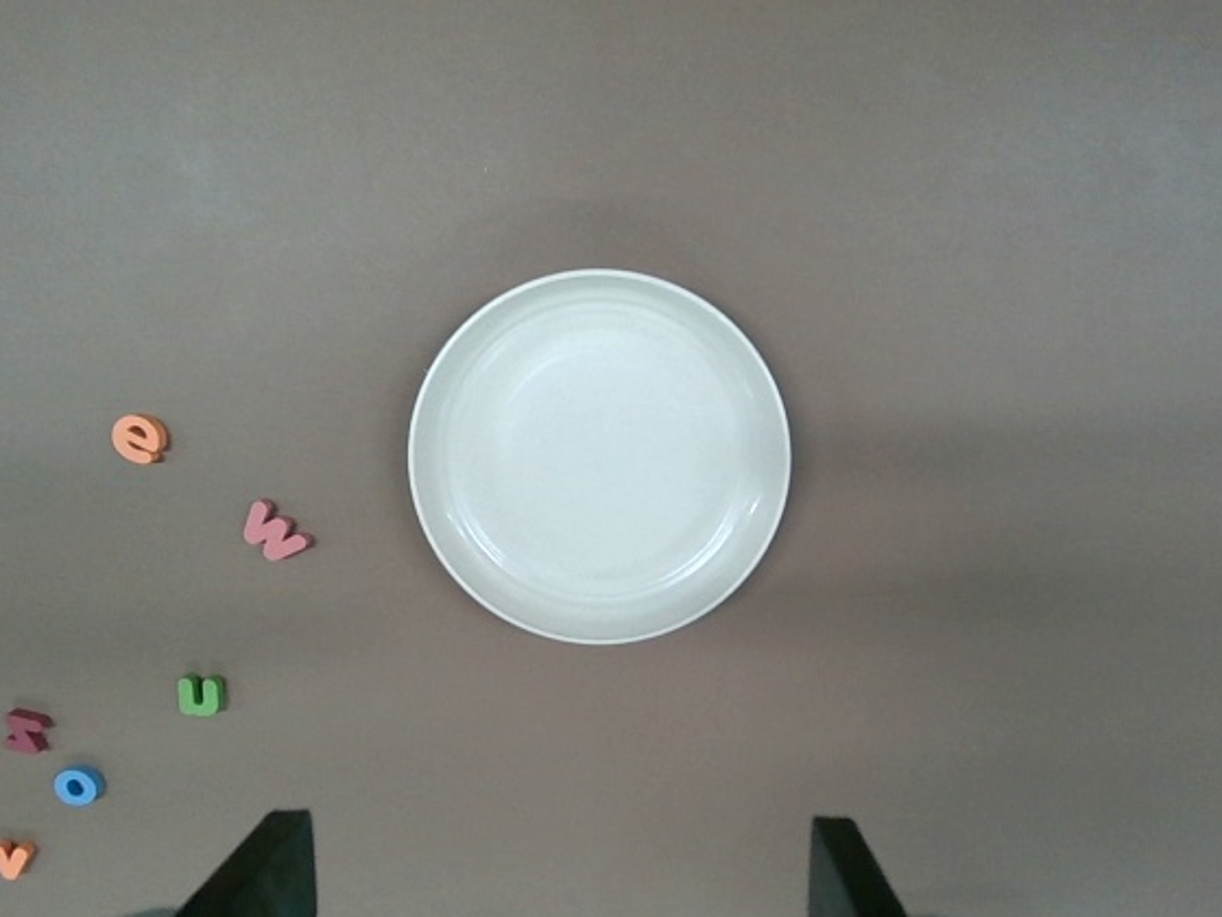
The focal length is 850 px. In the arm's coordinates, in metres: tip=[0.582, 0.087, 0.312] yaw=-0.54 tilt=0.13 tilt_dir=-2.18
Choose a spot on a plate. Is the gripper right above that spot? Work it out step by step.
Plate: pixel (598, 453)
Where the gripper would land: (604, 499)
Gap right in the image ≈ -0.002 m
Gap up in the image ≈ 0.025 m
Image right, in the arm's axes = (cos(yaw), sin(yaw)) = (cos(-0.54), sin(-0.54)) = (0.858, -0.514)
Image up, in the arm's axes = (-sin(yaw), cos(yaw)) = (0.514, 0.858)
Move = gap right * image right + gap up * image up = -0.002 * (0.858, -0.514) + 0.025 * (0.514, 0.858) = (0.011, 0.022) m
New position = tip + move = (0.582, 0.087) + (0.011, 0.022) = (0.593, 0.109) m
Distance to move = sqrt(0.011^2 + 0.022^2) = 0.025 m
Lined up (within 0.02 m)? 0.025 >= 0.02, so no
